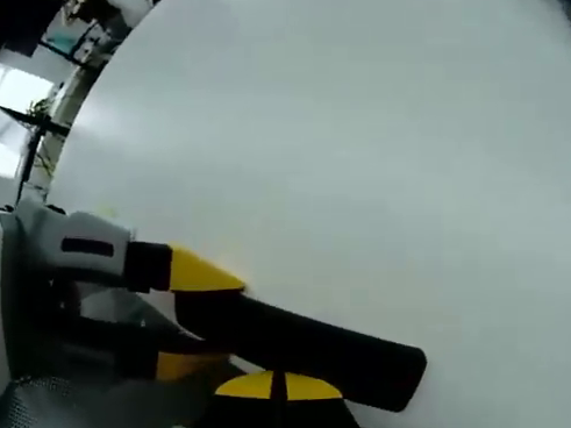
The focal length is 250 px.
Query: Depth of the point at <183, 252> from the viewer?
Result: Depth: 11 cm.
Query: What's the camera depth reading for the point at <273, 105>?
Result: Close to 17 cm.
Query: In terms of distance to the camera, which is greater: the point at <399, 264> or the point at <285, 63>?
Result: Probably the point at <285, 63>.
